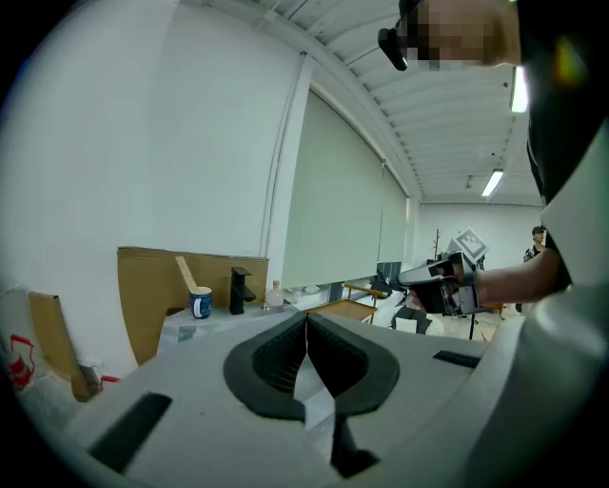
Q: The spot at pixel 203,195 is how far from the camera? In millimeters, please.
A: 489
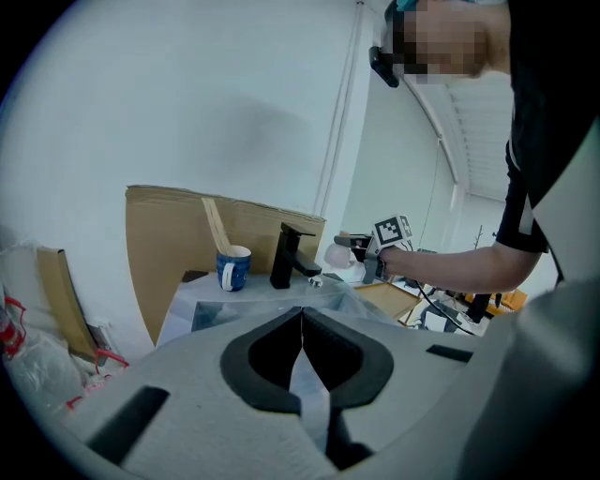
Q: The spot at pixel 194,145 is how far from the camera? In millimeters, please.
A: 286
